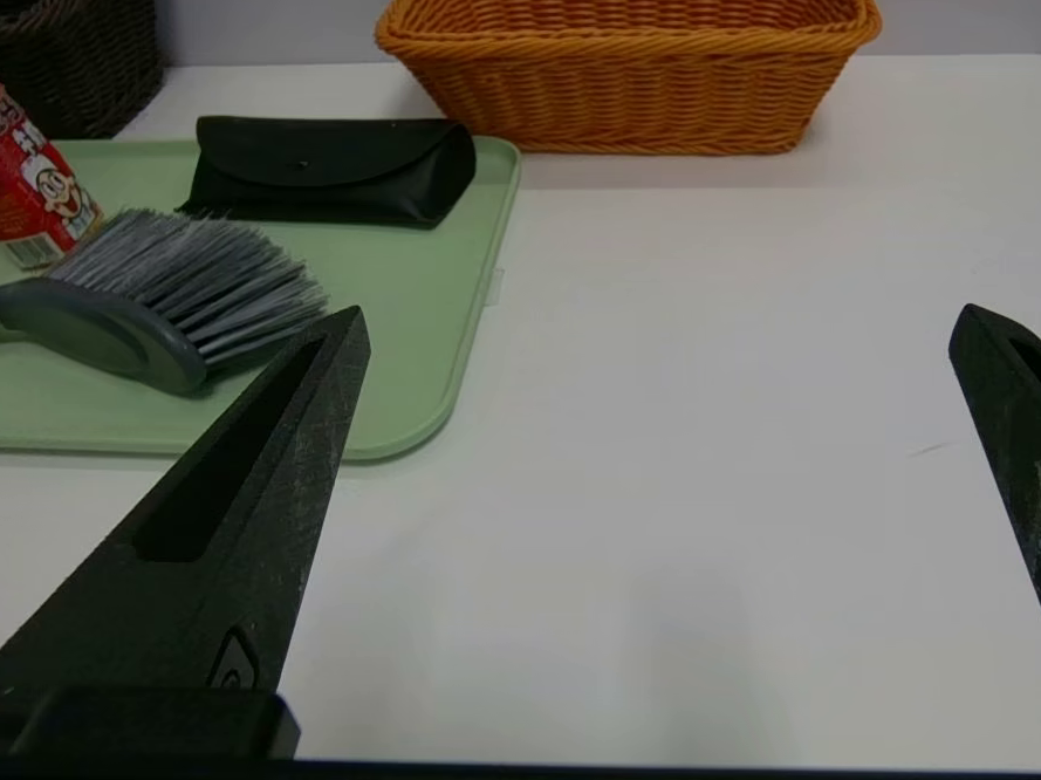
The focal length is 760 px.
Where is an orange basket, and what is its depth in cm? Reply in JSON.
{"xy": [634, 49], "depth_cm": 41.1}
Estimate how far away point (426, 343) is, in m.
0.364
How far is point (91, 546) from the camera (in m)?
0.290
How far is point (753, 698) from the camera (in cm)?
23.6
